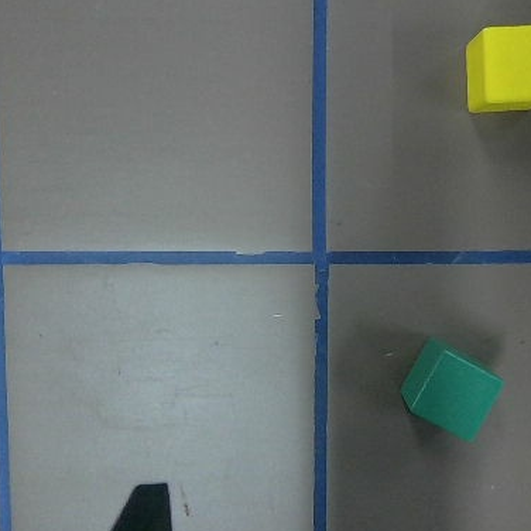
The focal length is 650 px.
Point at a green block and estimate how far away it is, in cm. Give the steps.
Location: (449, 390)
Endpoints: (413, 369), (489, 412)
Apparent size = sqrt((489 - 413)**2 + (412 - 369)**2) = 87 px
True size ~ 6.0 cm
Distance = focal length * true size / apparent size = 650 * 6.0 / 87 = 44.8 cm
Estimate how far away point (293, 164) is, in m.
0.48
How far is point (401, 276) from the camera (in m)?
0.49
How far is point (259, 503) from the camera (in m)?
0.51
